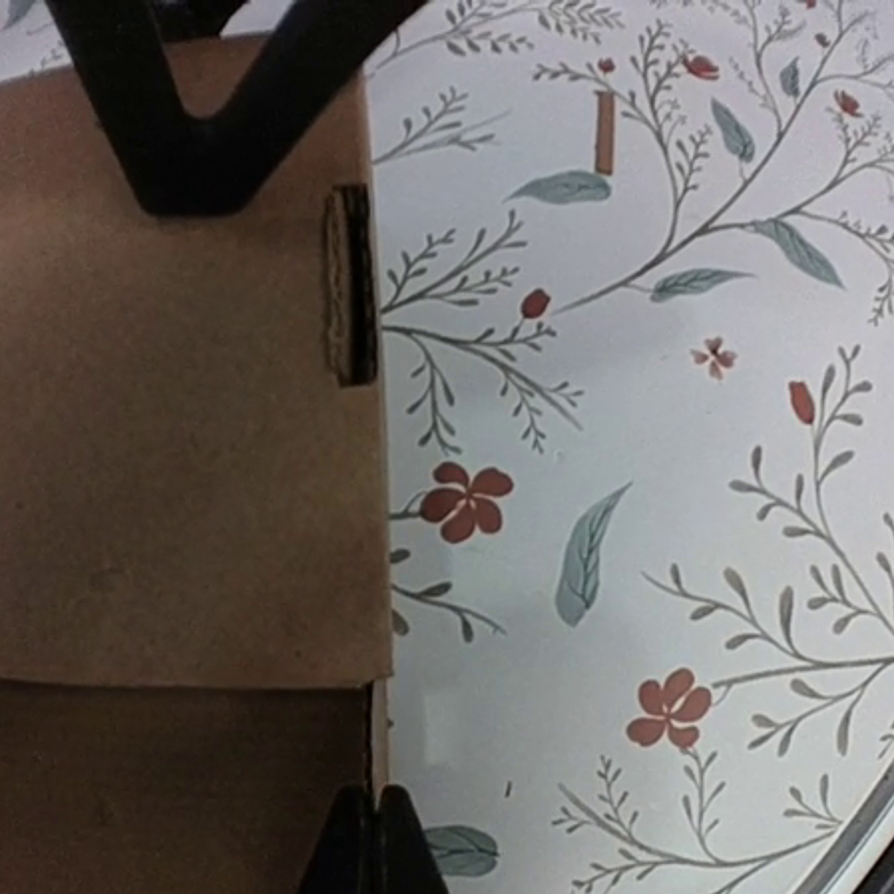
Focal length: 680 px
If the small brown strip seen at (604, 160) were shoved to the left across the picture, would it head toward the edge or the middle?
The middle
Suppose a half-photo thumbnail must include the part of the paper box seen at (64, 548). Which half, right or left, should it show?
Left
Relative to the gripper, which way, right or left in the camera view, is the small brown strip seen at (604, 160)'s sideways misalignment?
Right
